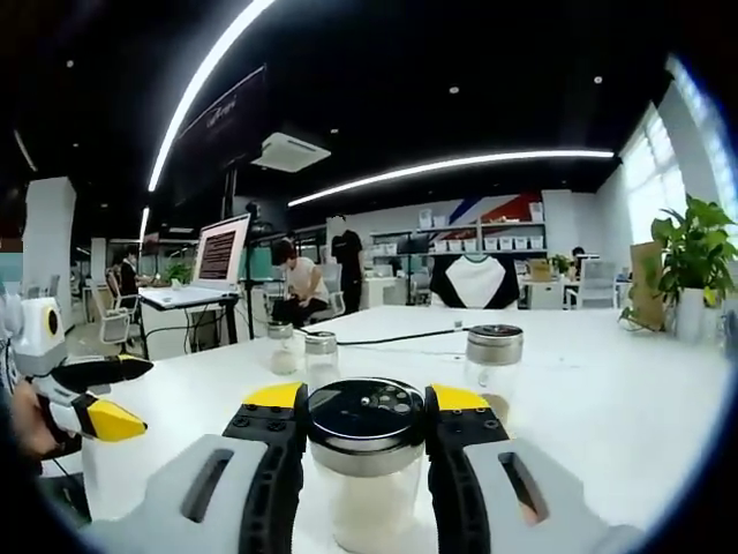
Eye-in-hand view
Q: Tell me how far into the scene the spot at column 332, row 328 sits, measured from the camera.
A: ~73.4cm
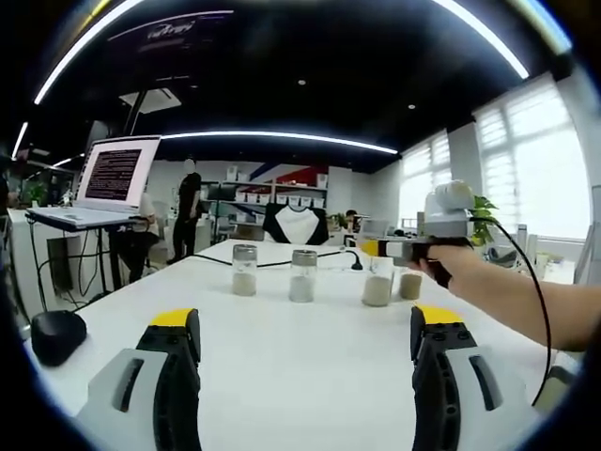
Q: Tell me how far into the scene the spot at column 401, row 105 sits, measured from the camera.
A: ~233.0cm
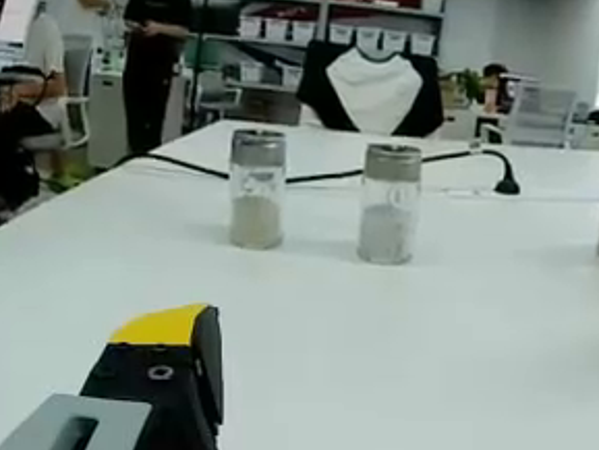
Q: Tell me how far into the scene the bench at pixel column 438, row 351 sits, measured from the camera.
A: ~21.9cm
